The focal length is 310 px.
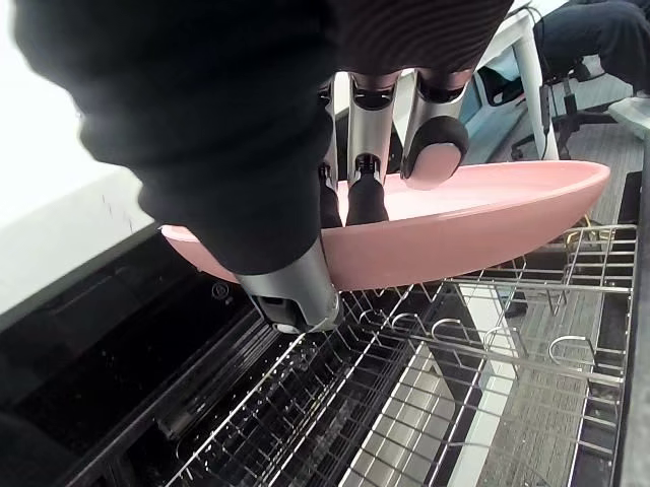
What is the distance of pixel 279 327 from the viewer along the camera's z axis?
0.10 meters

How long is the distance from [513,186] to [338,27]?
0.16 metres

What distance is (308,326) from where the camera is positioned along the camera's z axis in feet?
0.32

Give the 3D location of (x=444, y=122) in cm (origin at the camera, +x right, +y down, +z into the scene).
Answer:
(4.6, -4.9, 11.1)

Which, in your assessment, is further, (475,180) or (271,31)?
(475,180)

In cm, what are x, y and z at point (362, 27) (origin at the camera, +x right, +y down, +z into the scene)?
(1.0, -5.1, 6.8)

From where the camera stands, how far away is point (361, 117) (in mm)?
126

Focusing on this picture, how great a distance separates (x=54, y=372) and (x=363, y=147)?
24.7cm

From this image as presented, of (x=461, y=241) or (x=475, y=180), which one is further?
(x=475, y=180)

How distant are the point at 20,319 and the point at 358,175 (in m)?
0.22

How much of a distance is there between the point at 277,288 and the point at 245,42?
0.179 feet

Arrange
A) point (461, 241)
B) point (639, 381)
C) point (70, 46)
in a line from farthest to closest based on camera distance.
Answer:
point (639, 381)
point (461, 241)
point (70, 46)

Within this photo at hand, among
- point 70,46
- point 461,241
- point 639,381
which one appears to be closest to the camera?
point 70,46

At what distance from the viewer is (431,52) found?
2.89 inches

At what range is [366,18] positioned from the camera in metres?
0.07

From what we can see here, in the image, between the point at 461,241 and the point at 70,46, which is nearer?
the point at 70,46

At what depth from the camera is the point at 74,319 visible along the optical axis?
20.6 centimetres

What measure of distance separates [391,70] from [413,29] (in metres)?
0.01

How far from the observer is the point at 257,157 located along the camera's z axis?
48 millimetres

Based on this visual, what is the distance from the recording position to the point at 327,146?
0.07 m

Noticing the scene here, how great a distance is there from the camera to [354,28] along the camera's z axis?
0.07 meters

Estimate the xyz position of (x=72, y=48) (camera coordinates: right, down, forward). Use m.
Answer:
(-0.029, -0.025, 0.036)

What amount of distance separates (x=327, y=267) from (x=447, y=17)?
6.5cm
